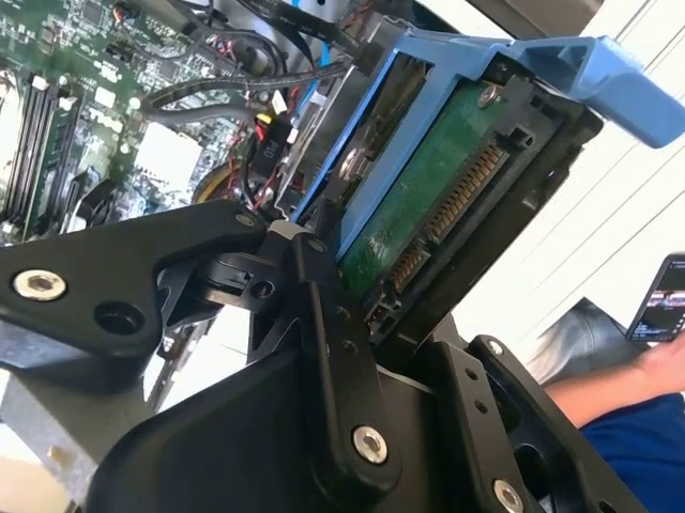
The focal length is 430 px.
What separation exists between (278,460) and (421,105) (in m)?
0.099

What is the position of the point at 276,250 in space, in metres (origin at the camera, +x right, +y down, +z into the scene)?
(-0.017, -0.001, 0.114)

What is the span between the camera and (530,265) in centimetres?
44.1

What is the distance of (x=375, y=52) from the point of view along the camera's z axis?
194 millimetres

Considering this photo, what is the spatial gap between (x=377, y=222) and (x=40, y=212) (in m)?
0.372

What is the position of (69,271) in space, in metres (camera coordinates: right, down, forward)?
(-0.045, 0.003, 0.070)

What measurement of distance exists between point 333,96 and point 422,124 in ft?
0.399

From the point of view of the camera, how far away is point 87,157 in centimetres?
35.9

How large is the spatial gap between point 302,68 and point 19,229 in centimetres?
29.4

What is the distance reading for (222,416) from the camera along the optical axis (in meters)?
0.066

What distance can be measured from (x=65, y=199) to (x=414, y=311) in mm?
376

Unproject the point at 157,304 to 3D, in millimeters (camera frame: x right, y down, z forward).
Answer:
(-32, 9, 74)

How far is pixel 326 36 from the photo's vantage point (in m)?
0.191

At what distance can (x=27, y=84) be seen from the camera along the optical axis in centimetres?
32.2

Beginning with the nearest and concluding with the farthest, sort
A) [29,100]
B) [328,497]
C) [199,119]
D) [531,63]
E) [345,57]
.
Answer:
[328,497] < [531,63] < [199,119] < [345,57] < [29,100]

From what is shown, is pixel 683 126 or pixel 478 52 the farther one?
pixel 478 52

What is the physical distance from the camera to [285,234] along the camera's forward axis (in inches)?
4.72

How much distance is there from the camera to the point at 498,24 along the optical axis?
0.176m

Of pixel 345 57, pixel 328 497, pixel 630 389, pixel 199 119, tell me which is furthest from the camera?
pixel 630 389

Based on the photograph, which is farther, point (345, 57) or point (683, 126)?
point (345, 57)

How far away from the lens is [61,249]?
0.241ft

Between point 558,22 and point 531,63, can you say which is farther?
point 558,22

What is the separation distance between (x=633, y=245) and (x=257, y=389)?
18.75 inches
